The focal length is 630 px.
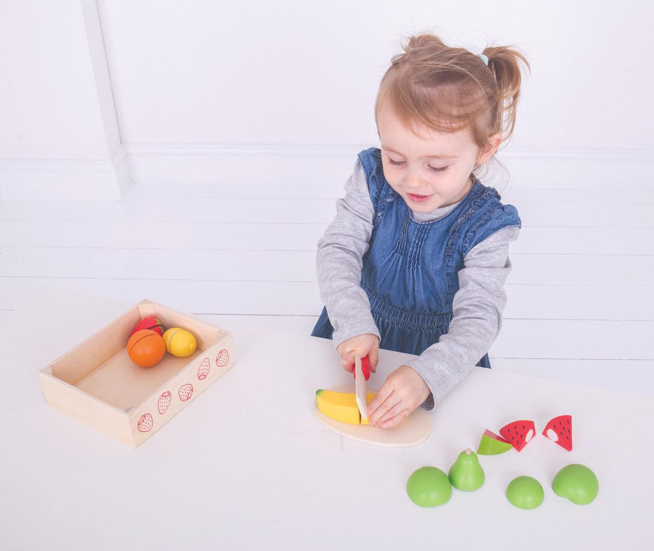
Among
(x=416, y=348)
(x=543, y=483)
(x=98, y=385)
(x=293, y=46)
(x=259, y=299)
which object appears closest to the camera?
(x=543, y=483)

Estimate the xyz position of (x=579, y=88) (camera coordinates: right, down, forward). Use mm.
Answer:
(978, -725, 2451)

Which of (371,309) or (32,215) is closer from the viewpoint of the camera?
(371,309)

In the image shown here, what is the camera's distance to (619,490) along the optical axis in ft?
2.29

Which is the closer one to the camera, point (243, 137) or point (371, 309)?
point (371, 309)

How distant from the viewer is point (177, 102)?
2502 millimetres

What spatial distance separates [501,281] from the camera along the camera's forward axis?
1021mm

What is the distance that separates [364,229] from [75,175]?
170 cm

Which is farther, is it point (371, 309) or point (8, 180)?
point (8, 180)

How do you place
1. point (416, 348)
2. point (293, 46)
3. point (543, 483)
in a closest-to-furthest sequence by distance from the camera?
point (543, 483) → point (416, 348) → point (293, 46)

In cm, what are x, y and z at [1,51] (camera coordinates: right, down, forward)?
(-116, -80, 226)

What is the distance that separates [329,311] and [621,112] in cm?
200

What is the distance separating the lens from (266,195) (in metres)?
2.55

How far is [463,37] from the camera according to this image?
231 cm

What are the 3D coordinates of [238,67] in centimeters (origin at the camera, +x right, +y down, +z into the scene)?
(-34, -80, 242)

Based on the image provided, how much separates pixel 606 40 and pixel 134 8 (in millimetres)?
1746

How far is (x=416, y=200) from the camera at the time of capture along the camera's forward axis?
40.4 inches

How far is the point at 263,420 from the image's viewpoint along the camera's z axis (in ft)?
2.58

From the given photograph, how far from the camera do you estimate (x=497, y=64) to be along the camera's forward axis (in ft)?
3.36

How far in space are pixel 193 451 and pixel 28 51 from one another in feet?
6.67

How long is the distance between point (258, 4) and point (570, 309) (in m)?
1.51

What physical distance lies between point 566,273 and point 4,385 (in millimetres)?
1745

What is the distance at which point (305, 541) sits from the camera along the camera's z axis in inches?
25.1
